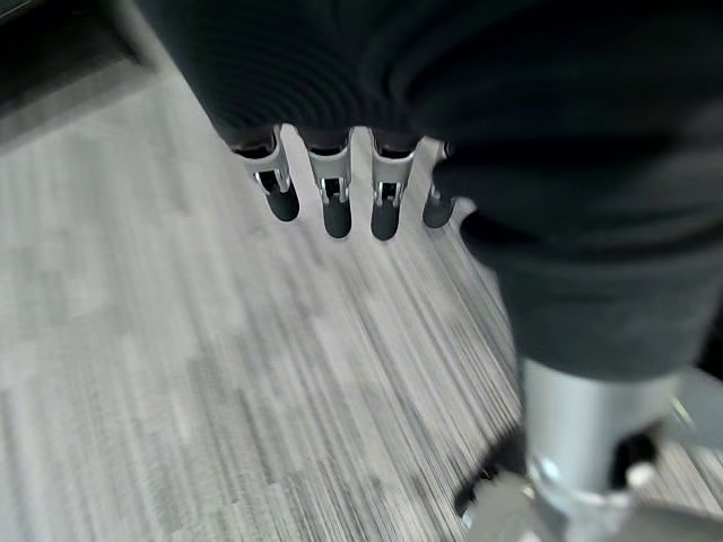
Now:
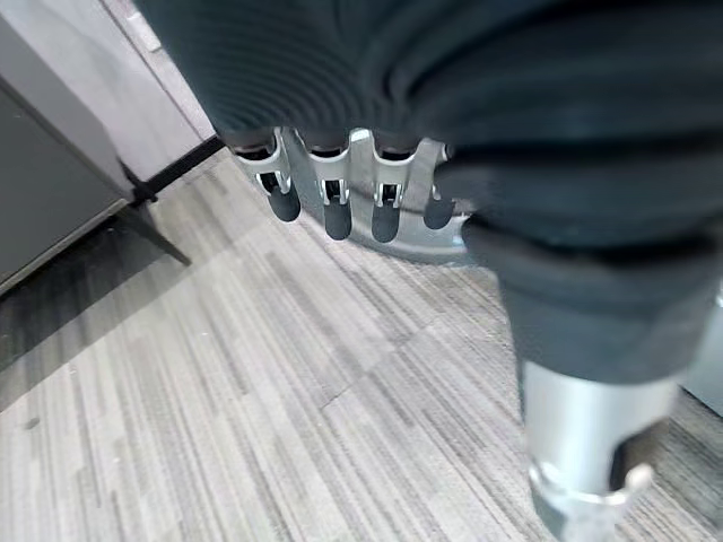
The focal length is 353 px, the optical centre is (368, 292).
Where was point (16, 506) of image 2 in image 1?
out of view
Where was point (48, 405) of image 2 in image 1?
[7, 180]
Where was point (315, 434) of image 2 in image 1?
[244, 246]
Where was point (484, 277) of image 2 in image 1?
hidden
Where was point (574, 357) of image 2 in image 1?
on the gripper
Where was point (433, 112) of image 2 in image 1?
on the gripper
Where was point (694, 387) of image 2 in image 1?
hidden
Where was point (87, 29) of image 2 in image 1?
out of view
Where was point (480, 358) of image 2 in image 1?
hidden
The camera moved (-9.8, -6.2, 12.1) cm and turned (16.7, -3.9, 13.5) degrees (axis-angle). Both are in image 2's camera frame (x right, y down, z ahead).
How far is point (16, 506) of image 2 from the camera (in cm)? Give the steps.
In image 1: out of view, so can't triangulate
Depth by eye ≈ 65.3 cm
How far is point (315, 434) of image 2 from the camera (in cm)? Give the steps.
In image 1: (244, 246)
Lens distortion: small
With the camera's turn undone = (244, 246) rotated by (-16.7, 3.9, -13.5) degrees = (273, 376)
Shift in y = 376 − 434 = -58 px
Pixels from centre = 376 − 292 = 84 px
Depth = (focal length × move down − pixels from centre × move ahead) ÷ shift = (353 × (-6.2) − 84 × 12.1) ÷ (-58) = (-2188.6 − 1016.4) ÷ (-58) = -3205 ÷ (-58) = 55.3 cm
